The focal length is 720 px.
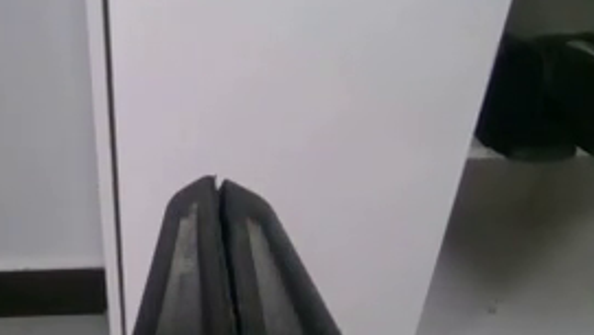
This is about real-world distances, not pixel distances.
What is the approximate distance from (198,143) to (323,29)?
10.7cm

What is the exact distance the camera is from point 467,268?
80.1 centimetres

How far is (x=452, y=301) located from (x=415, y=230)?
9.22 inches

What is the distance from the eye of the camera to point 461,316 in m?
0.742

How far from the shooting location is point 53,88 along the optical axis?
2.373ft

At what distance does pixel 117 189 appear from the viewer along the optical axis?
488 millimetres

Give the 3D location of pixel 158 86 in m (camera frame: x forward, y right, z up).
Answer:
(0.454, -0.087, 0.051)

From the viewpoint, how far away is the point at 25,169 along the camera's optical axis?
764mm

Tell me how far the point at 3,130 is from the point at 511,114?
493mm

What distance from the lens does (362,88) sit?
0.482 metres

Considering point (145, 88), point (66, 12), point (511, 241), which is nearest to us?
point (145, 88)

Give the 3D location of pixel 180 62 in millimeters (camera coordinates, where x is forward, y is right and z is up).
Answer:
(447, -72, 65)

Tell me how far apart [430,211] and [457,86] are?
9.8 centimetres

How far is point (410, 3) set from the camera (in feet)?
1.505

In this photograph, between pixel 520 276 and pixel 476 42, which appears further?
pixel 520 276

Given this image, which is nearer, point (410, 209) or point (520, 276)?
point (410, 209)

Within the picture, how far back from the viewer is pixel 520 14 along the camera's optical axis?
77.2 centimetres

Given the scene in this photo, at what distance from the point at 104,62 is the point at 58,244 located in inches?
17.58

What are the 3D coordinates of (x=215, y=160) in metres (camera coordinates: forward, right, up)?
(0.490, -0.055, 0.004)

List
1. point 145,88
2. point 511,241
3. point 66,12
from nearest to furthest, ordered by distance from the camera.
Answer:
point 145,88
point 66,12
point 511,241

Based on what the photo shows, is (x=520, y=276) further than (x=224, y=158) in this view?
Yes

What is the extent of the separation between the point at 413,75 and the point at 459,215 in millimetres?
415

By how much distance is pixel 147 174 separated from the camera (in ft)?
1.595
